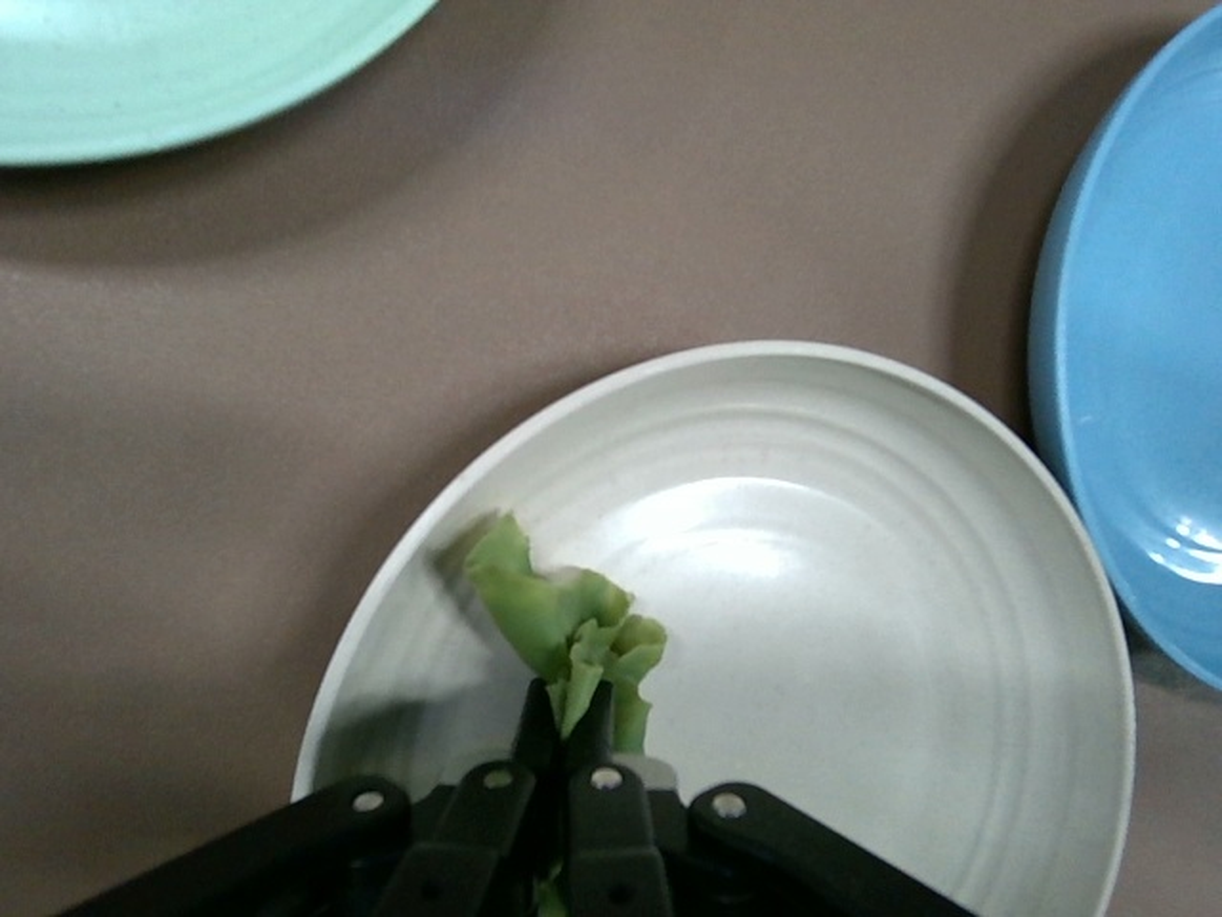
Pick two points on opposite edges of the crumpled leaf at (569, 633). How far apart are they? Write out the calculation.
Actual size ≈ 2.5 cm
Opposite edges: (524, 661), (630, 597)
Size in the image = sqrt((630 - 524)^2 + (661 - 597)^2) = 124 px
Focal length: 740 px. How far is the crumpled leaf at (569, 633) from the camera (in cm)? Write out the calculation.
Depth = focal length * actual size / size in the image = 740 * 2.5 / 124 = 14.9 cm
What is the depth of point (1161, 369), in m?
0.204
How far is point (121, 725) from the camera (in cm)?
14.1
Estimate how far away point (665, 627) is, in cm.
16.5
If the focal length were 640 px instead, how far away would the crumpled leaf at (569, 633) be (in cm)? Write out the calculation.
Depth = focal length * actual size / size in the image = 640 * 2.5 / 124 = 12.9 cm
